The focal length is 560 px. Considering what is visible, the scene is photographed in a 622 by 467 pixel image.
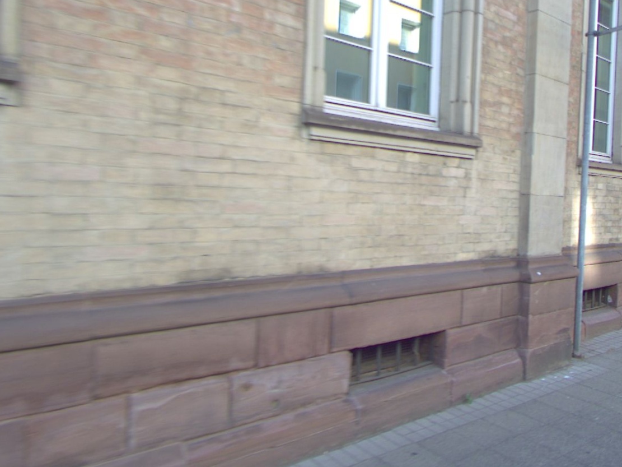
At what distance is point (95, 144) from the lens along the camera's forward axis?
247 cm

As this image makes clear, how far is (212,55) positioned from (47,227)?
1041 millimetres

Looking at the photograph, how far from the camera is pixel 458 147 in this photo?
3.81 meters

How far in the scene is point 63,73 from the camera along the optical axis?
2.36 meters

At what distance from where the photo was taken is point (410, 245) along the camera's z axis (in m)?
3.60

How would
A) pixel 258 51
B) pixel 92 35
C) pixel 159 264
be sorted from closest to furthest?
pixel 92 35 < pixel 159 264 < pixel 258 51

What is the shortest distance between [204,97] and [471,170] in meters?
2.08

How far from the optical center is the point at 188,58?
8.71 feet

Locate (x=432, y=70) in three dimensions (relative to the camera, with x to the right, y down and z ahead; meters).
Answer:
(0.90, -1.16, 3.98)

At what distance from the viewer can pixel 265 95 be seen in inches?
115

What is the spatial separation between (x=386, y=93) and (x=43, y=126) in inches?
99.0

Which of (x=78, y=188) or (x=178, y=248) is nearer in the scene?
(x=78, y=188)

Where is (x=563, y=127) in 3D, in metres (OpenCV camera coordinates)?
(2.15, -0.87, 4.50)

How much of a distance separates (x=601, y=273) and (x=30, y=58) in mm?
5491

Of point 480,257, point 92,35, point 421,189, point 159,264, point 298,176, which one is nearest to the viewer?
point 92,35

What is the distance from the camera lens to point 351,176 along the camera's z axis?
129 inches

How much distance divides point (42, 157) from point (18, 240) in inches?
12.8

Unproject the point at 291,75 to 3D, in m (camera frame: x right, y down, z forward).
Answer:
(-0.10, -0.81, 2.97)

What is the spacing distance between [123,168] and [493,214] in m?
2.72

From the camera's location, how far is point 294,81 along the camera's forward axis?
299cm

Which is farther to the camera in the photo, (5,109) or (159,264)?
(159,264)

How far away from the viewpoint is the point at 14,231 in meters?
2.29

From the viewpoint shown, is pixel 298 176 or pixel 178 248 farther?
pixel 298 176
